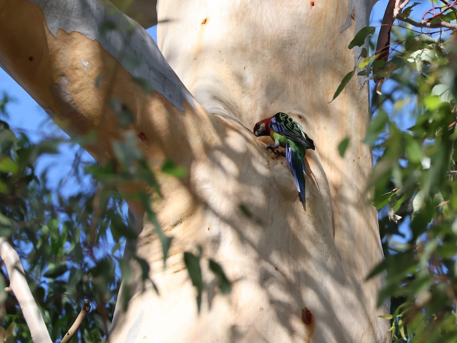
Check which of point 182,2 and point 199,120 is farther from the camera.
point 182,2
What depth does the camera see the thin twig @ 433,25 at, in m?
about 2.54 m
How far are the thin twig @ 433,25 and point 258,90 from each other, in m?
about 0.54 m
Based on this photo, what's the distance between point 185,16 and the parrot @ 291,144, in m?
about 0.61 m
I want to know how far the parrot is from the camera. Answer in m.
about 2.60 m
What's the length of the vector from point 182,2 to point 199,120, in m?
about 0.59 m
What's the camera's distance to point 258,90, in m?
about 2.80 m
